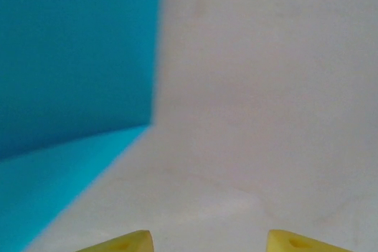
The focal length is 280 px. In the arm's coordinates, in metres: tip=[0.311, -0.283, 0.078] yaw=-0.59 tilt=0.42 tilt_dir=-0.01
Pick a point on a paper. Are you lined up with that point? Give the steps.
Paper: at (54, 96)
Spot straight below the gripper: (169, 183)
Error right in the picture ≈ -0.048 m
Error up in the picture ≈ 0.047 m
Picture right, in the arm's axes = (cos(yaw), sin(yaw)) = (cos(-0.59), sin(-0.59)) = (0.831, -0.556)
Picture up, in the arm's axes = (-sin(yaw), cos(yaw)) = (0.556, 0.831)
Move = error right · picture right + error up · picture up = -0.048 · (0.831, -0.556) + 0.047 · (0.556, 0.831) = (-0.014, 0.066) m
Target = tip + move = (0.311, -0.283) + (-0.014, 0.066) = (0.297, -0.217) m
Distance to move = √((-0.014)² + 0.066²) = 0.067 m
Lined up (within 0.02 m)? 0.067 ≥ 0.02, so no
